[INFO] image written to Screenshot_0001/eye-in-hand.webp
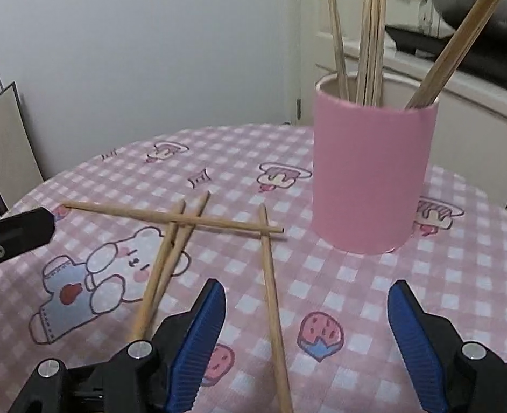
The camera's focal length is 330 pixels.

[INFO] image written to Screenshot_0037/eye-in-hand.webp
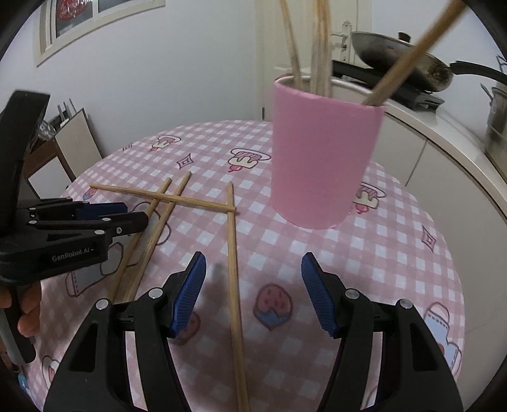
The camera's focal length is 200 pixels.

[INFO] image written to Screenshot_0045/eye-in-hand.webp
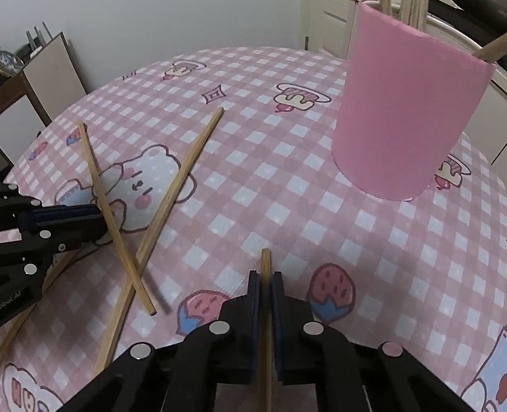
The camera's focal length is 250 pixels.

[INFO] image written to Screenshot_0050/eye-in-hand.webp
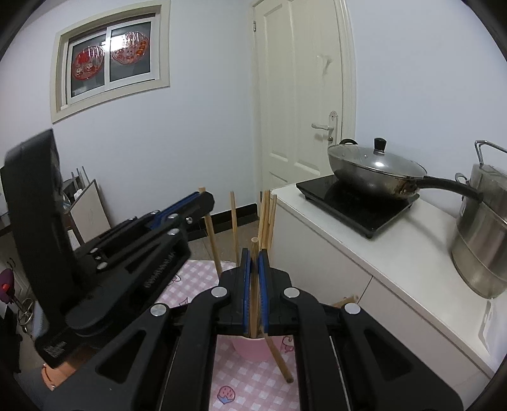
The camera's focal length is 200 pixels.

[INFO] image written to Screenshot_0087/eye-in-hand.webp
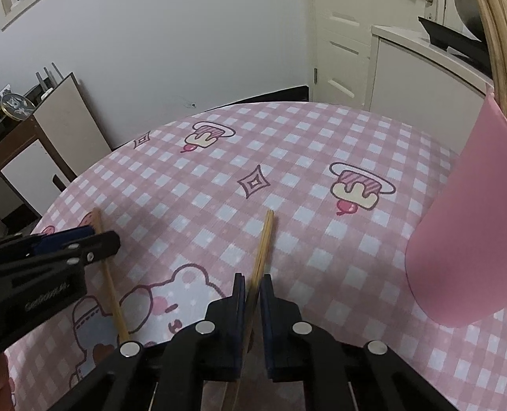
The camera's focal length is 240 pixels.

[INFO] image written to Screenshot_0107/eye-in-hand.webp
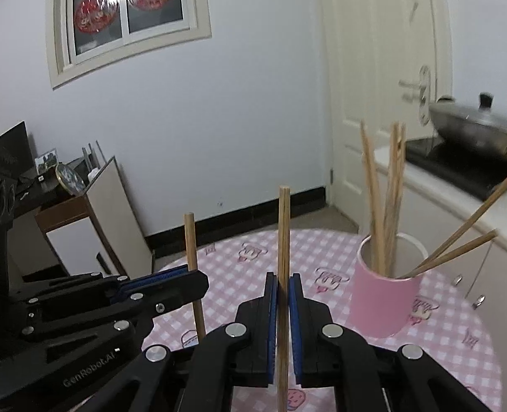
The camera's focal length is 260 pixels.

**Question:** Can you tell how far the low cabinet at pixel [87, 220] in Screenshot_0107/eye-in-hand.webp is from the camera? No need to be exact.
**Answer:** 90 cm

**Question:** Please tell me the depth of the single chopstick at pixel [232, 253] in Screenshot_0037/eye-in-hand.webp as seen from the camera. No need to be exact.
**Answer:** 15 cm

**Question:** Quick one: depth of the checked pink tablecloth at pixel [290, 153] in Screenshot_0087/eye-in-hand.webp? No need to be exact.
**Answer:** 20 cm

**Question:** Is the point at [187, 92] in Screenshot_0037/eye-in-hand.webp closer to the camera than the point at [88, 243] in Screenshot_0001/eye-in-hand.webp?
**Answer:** nope

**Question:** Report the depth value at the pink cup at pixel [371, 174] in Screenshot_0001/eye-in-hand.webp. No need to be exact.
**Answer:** 19 cm

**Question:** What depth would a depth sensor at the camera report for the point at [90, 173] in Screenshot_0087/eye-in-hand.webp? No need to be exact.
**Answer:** 23 cm

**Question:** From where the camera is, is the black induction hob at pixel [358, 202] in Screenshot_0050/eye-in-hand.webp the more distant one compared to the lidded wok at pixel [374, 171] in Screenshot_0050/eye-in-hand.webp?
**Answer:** yep

